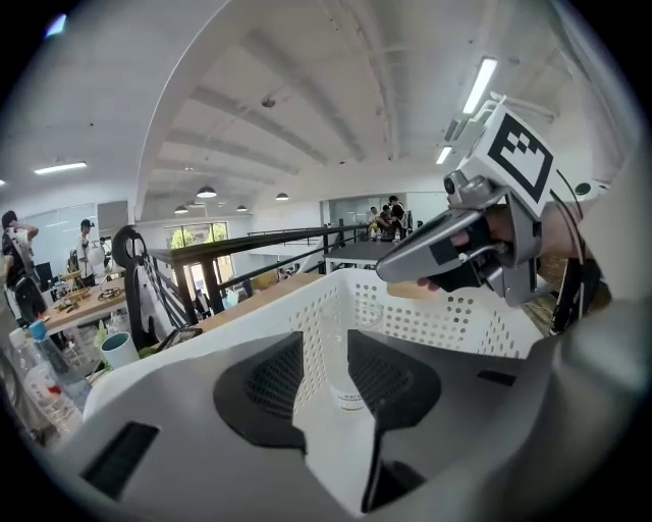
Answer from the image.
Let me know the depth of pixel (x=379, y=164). About 482.8 centimeters.
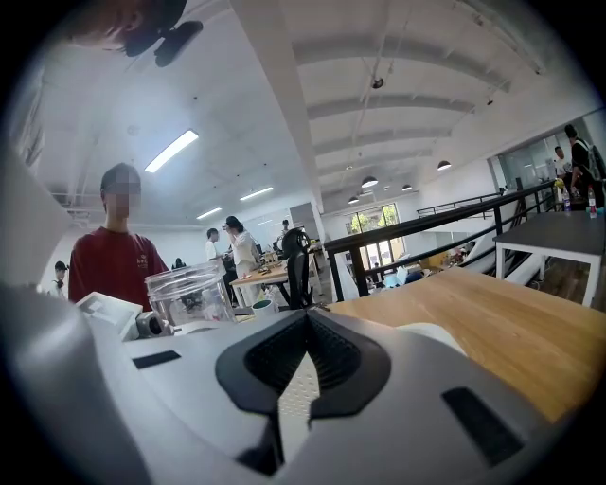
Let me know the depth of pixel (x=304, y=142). About 146.1 centimeters.
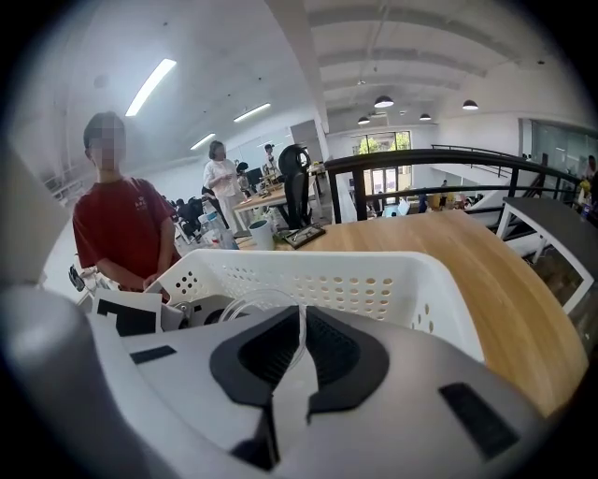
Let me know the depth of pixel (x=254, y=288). About 19.9 centimeters.
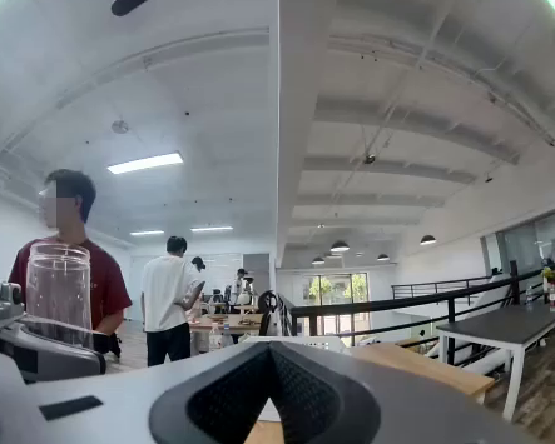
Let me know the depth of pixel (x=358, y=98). About 240.7 centimeters.
